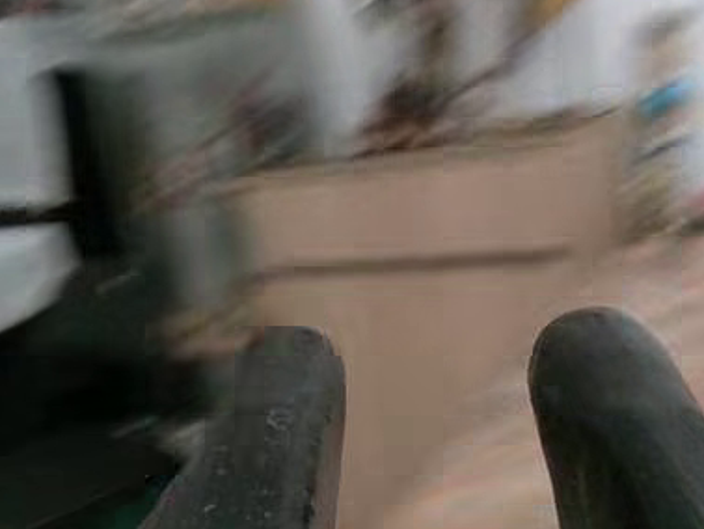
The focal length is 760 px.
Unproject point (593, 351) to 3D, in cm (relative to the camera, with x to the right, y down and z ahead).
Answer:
(3.0, 1.1, 9.2)

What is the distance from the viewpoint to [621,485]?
0.068m

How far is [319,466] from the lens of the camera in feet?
0.232

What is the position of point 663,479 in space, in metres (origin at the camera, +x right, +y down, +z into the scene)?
(0.028, 0.019, 0.065)

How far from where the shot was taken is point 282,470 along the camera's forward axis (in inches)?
2.63

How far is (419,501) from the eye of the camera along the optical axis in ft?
1.622

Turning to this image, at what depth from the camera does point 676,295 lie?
92.3cm

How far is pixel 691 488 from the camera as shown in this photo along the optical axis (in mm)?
63

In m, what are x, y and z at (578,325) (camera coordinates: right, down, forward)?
(0.031, 0.008, 0.101)

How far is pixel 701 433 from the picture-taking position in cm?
7.0

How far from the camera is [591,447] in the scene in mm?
77

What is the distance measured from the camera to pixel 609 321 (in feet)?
0.329
